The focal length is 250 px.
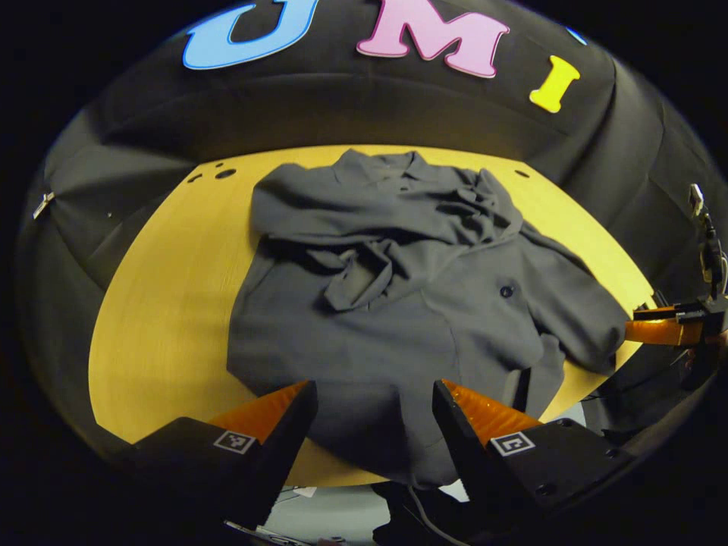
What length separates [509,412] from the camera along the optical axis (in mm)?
81

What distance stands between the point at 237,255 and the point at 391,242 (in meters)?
0.195

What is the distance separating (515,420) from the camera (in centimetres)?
7.3

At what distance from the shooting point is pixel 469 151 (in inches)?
24.78

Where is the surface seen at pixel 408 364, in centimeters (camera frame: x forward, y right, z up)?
(18.0, 3.5, -8.3)

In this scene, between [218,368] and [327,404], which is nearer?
[327,404]

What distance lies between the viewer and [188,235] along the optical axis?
0.314 meters

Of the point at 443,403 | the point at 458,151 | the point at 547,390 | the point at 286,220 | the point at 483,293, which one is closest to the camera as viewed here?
the point at 443,403

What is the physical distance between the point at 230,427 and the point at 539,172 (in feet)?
3.411

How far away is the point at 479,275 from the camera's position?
0.244 m

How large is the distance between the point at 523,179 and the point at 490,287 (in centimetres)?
55.7

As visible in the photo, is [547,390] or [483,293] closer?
[547,390]

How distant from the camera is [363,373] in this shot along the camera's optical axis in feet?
0.571

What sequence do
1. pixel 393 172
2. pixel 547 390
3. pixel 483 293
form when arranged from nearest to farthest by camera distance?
pixel 547 390 → pixel 483 293 → pixel 393 172

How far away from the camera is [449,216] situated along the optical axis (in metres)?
0.286

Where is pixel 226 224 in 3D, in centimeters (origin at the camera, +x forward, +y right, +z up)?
(33.1, -21.7, 8.8)

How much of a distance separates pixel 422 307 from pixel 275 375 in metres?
0.145

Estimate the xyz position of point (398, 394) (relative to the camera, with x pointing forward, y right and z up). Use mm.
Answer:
(161, 25, -104)

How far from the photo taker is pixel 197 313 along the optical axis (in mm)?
217

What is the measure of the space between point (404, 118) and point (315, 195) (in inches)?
18.22

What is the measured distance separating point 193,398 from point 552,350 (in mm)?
350

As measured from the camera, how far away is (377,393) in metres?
0.161
